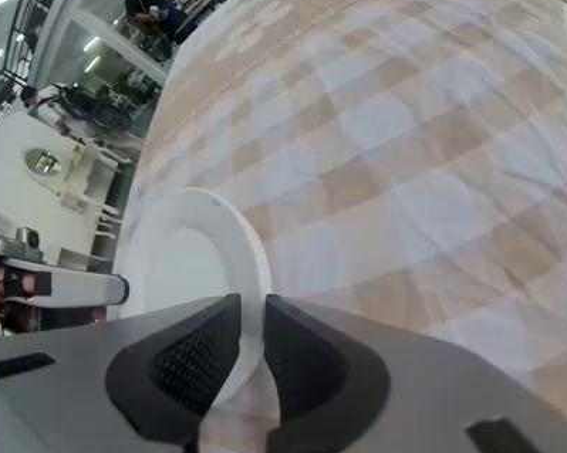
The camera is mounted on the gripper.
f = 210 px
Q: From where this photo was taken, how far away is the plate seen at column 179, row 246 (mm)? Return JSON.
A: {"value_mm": 145}
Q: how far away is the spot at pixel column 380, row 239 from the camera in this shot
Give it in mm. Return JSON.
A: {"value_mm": 111}
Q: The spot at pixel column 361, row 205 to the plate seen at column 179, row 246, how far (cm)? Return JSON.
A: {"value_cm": 12.6}
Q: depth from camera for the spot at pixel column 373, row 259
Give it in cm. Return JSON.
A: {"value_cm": 11.1}
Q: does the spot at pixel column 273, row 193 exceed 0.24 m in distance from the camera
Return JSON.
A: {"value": false}
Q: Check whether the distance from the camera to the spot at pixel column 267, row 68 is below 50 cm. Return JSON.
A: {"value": true}
